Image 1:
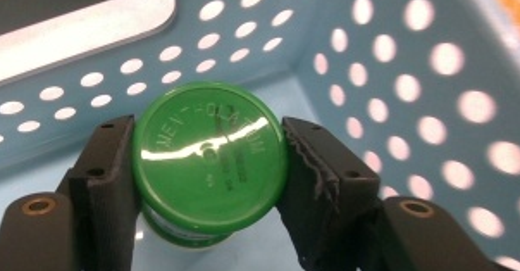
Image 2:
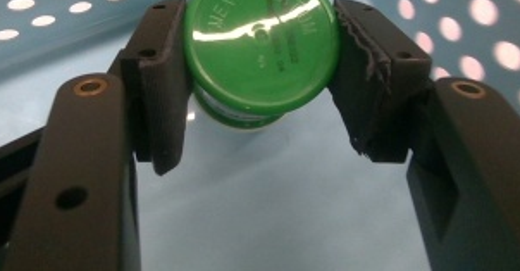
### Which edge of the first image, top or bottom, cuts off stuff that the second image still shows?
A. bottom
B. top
A

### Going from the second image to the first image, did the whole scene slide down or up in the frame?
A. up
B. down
B

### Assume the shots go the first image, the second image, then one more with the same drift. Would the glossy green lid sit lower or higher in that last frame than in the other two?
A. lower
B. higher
B

